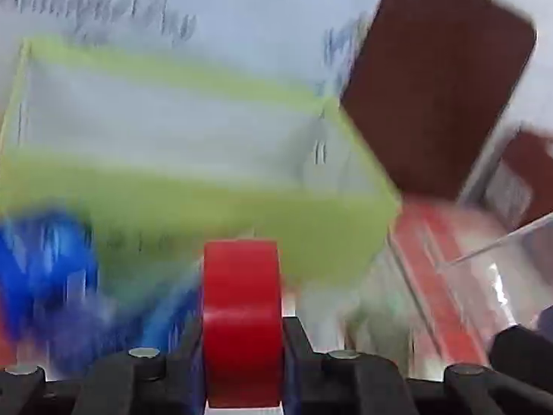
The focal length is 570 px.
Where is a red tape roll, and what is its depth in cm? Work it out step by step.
Pixel: (242, 283)
Edges: (240, 239), (243, 406)
Size in pixels = √((243 − 240)² + (406 − 239)²) = 167 px
Real size ≈ 4.1 cm
Depth = focal length × real size / size in pixels = 570 × 4.1 / 167 = 14.0 cm
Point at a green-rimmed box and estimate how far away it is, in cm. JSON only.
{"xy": [170, 128], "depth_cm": 49.4}
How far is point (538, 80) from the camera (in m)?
0.608
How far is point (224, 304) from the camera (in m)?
0.128
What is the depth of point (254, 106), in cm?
50.3
